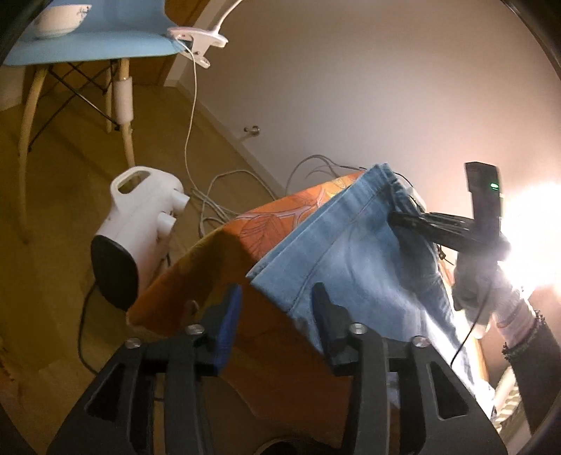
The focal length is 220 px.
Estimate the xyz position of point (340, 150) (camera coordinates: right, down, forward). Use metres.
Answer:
(0.218, -0.280, 0.677)

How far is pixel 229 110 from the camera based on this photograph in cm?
86.1

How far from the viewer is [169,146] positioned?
70.3cm

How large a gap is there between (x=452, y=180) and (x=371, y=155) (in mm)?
290

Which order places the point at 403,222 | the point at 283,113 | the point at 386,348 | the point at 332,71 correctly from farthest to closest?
the point at 283,113 → the point at 332,71 → the point at 403,222 → the point at 386,348

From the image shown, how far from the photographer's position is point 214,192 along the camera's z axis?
0.671 meters

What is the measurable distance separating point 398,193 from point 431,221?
57 mm

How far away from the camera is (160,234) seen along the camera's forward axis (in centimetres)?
24.7

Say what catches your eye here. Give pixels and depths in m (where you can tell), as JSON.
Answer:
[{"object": "blue chair", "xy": [94, 31]}, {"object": "orange flowered cloth", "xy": [252, 224], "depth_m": 0.170}, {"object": "white handheld steamer", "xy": [137, 224], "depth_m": 0.213}]

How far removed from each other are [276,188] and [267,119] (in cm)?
29.4

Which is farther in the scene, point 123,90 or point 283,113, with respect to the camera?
point 283,113

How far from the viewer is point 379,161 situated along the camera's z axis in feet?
2.023

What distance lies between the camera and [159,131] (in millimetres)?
718

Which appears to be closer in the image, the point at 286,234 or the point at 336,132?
the point at 286,234

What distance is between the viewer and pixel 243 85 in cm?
77.4

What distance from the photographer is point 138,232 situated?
211mm

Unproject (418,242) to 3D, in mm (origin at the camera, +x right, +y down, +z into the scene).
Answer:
(170, 13, 215)

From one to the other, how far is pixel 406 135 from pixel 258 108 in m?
0.587
